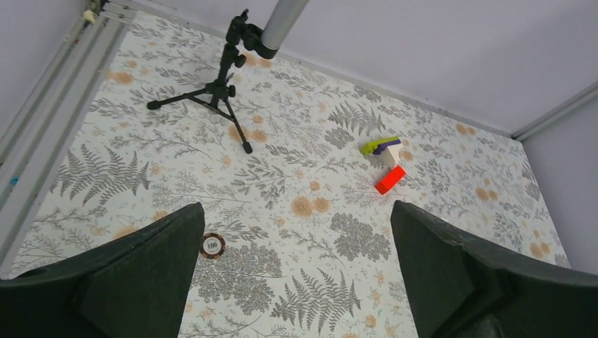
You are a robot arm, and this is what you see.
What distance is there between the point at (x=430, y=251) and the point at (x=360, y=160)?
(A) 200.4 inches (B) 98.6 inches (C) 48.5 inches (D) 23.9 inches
(D) 23.9 inches

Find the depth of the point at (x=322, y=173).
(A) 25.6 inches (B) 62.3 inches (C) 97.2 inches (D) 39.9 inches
(A) 25.6 inches

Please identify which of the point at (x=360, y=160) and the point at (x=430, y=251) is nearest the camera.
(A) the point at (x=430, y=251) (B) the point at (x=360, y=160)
(A) the point at (x=430, y=251)

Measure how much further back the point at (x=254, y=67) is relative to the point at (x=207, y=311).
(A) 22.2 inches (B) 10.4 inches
(B) 10.4 inches

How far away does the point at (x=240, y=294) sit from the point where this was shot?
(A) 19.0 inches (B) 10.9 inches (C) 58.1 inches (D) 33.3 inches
(A) 19.0 inches

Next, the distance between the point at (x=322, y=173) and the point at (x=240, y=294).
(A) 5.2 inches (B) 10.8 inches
(B) 10.8 inches

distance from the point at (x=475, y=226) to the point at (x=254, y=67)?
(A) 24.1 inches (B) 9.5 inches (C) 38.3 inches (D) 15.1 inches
(A) 24.1 inches

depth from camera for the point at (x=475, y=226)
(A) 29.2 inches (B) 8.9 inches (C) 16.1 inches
(A) 29.2 inches

